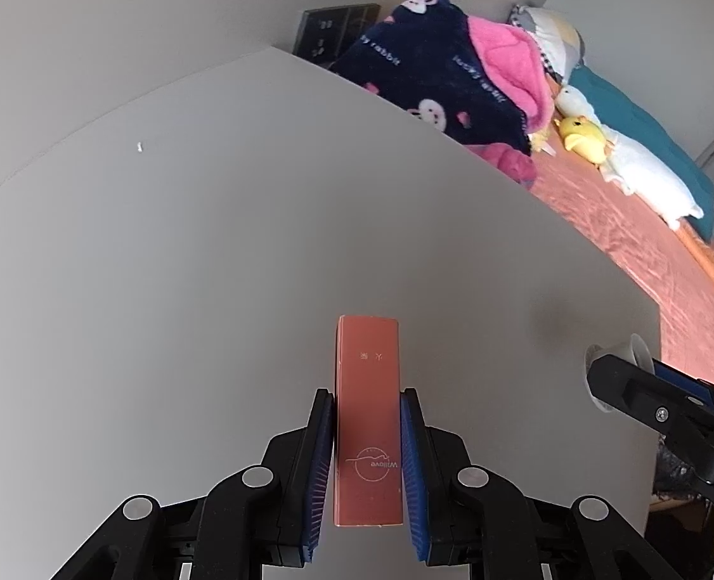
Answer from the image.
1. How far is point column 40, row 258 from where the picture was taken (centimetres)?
16.2 centimeters
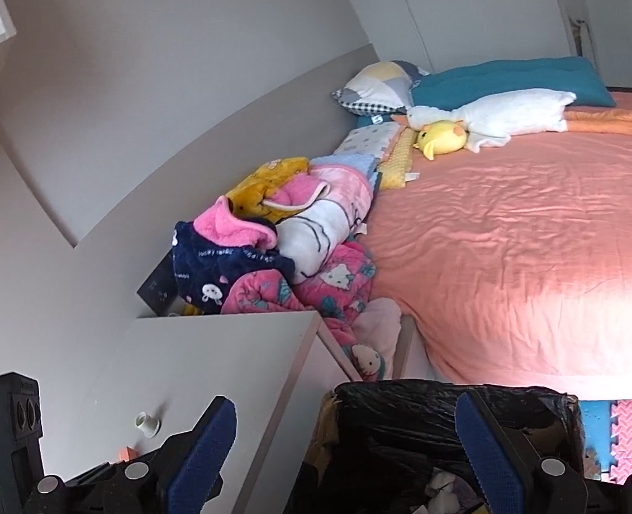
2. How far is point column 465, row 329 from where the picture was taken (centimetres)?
72.1 centimeters
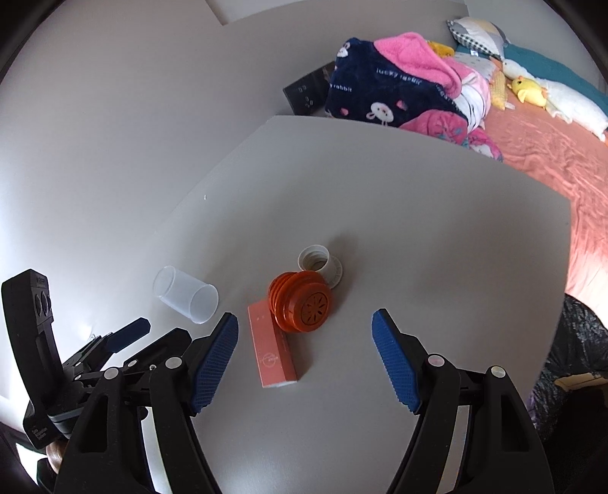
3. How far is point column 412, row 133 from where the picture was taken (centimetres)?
23.4 centimeters
